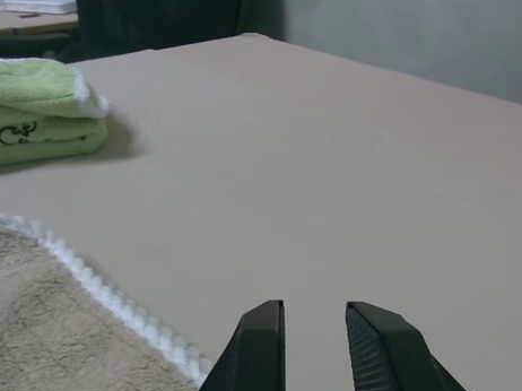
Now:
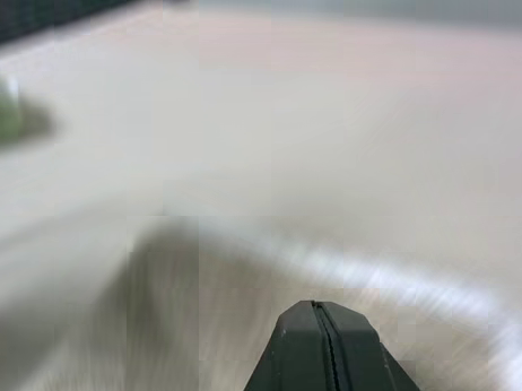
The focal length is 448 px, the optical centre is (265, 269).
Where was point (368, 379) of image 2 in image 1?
on the gripper
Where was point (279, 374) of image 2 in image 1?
on the gripper
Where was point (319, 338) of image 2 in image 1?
on the gripper
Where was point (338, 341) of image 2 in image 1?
on the gripper
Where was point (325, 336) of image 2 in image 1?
on the gripper
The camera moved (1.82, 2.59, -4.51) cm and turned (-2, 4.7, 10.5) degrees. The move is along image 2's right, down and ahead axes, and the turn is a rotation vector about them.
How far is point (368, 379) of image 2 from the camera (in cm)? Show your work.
Match in image 1: it moves with the camera, so can't triangulate
Depth by eye ≈ 6.7 cm
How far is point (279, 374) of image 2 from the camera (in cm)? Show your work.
Match in image 1: it moves with the camera, so can't triangulate
Depth by eye ≈ 6.8 cm
